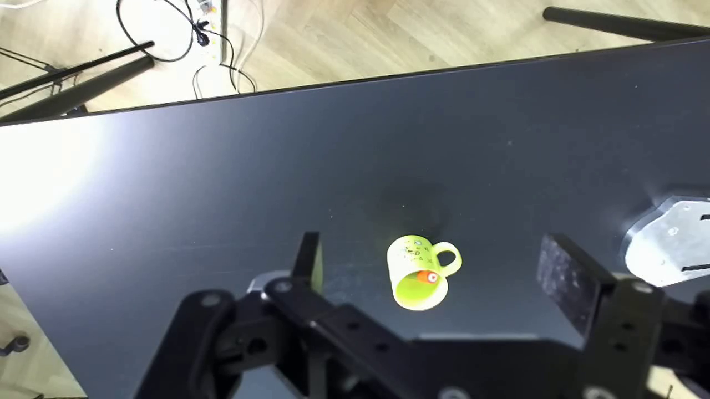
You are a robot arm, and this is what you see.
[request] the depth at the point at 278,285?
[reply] 0.115 metres
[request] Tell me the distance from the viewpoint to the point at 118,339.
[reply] 0.794 metres
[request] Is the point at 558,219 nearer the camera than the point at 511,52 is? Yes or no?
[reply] yes
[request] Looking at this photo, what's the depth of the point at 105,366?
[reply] 0.827 metres
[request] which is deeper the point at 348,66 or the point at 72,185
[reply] the point at 348,66
